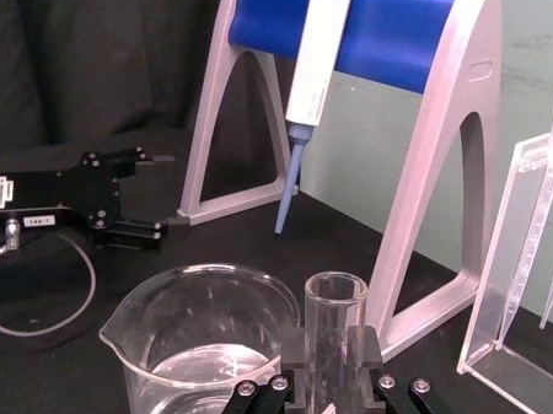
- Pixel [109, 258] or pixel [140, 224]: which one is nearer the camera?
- Looks like pixel [140, 224].
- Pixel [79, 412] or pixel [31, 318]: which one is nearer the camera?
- Looks like pixel [79, 412].
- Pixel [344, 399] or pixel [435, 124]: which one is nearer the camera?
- Looks like pixel [344, 399].
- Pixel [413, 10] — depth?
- 33.2 cm.
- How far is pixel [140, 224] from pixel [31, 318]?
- Around 13.5 cm.
